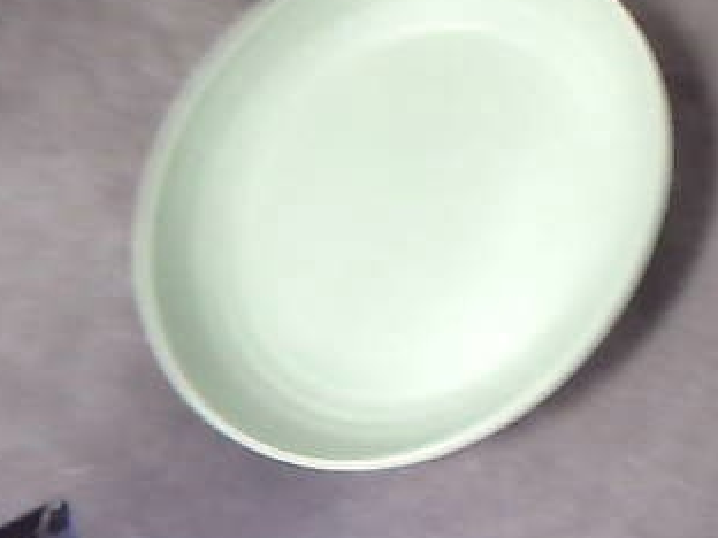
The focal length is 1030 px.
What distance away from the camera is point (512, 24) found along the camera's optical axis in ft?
1.23

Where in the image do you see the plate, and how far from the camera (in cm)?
(403, 196), 38.2 cm

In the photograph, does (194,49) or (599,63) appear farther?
(194,49)

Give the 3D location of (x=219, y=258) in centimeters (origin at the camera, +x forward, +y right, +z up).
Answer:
(40.3, -5.3, 0.4)

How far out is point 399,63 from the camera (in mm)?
401

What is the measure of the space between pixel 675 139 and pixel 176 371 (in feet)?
0.62

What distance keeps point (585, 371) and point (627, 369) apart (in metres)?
0.01

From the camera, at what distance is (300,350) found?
37.7 centimetres

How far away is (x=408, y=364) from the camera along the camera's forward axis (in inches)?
14.04

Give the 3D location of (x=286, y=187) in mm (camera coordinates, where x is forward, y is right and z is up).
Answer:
(406, -28, 31)

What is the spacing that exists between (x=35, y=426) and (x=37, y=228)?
0.09 metres

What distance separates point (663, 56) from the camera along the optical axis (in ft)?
1.16

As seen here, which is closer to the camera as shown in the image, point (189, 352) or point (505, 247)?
point (505, 247)

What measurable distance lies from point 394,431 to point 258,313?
7.8 centimetres

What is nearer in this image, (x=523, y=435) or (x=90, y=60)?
(x=523, y=435)

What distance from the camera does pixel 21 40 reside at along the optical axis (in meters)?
0.51

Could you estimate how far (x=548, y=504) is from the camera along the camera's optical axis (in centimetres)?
32.1

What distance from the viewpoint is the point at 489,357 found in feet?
1.12
